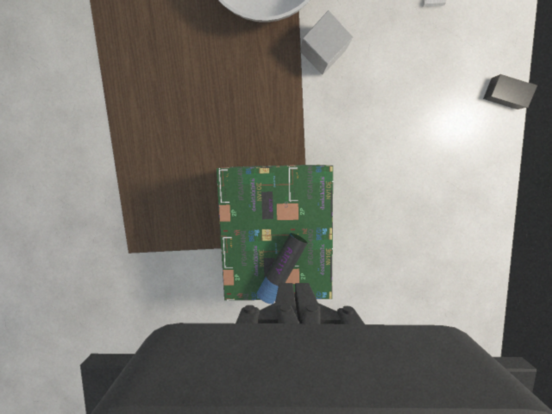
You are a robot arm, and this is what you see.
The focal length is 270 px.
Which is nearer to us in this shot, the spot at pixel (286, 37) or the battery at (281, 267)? the battery at (281, 267)
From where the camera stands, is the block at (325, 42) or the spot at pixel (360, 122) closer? the block at (325, 42)
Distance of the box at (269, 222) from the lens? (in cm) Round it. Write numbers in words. twenty-five centimetres
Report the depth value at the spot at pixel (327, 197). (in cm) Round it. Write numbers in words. twenty-five centimetres
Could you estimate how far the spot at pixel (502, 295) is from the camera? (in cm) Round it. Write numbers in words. thirty-six centimetres
